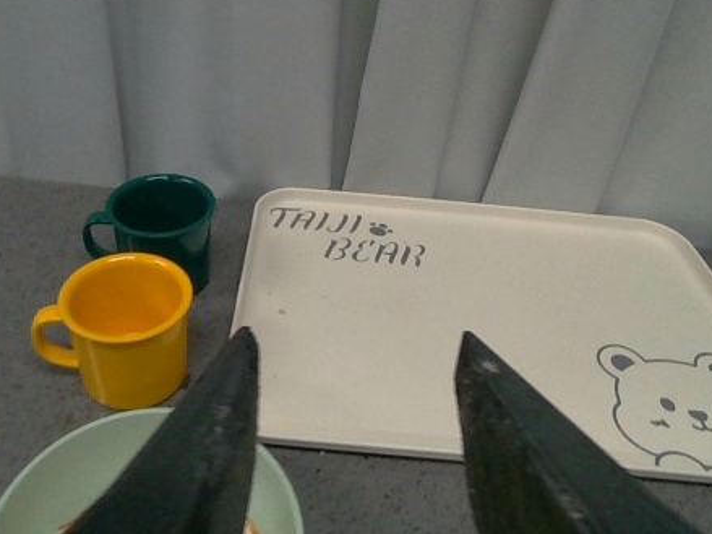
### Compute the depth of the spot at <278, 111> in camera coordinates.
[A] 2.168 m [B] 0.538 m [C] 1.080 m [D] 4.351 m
B

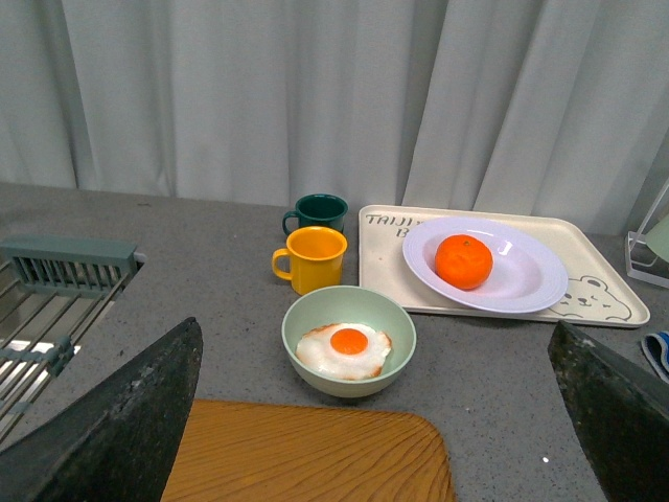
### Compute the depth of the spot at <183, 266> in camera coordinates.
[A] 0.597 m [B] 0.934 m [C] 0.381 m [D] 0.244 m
A

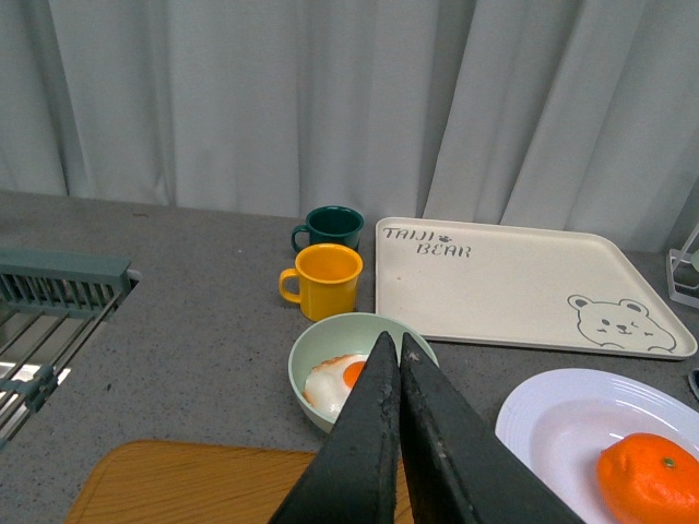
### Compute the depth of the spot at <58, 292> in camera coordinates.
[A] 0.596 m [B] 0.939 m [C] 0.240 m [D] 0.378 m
A

